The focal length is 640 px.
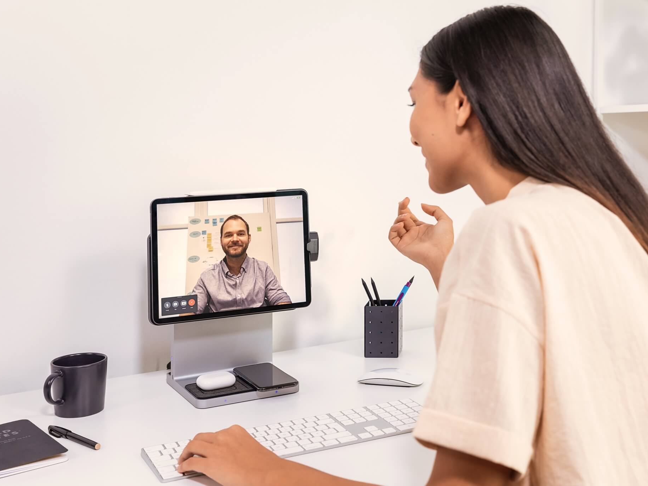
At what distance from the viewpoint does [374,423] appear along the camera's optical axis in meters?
1.04

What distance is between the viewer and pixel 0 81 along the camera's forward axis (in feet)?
3.95

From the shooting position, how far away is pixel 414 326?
1723 millimetres

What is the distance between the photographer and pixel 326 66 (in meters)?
1.54

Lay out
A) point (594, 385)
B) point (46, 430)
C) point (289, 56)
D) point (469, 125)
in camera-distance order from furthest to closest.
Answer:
point (289, 56), point (46, 430), point (469, 125), point (594, 385)

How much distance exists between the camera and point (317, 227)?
1558mm

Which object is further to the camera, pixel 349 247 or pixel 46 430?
pixel 349 247

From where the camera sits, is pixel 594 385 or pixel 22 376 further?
pixel 22 376

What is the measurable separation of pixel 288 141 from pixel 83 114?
46cm

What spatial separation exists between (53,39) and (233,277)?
0.58 metres

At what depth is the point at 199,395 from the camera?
1.14 meters

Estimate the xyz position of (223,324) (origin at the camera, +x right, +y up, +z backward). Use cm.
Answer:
(-20, -17, -130)

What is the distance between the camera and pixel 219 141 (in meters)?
1.43

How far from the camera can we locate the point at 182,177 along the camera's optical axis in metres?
1.39

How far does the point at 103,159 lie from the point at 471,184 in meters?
0.82

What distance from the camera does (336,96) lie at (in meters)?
1.56

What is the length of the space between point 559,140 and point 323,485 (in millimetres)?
476

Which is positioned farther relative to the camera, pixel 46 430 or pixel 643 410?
pixel 46 430

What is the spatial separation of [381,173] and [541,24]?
0.90 metres

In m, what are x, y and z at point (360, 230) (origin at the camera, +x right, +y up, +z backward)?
(0.09, 0.03, -1.62)

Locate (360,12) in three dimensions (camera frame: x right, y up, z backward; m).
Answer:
(0.09, 0.57, -1.58)

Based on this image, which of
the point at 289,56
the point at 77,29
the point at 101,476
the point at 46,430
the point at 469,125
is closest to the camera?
the point at 469,125

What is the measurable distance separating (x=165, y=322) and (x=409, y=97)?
0.88 metres
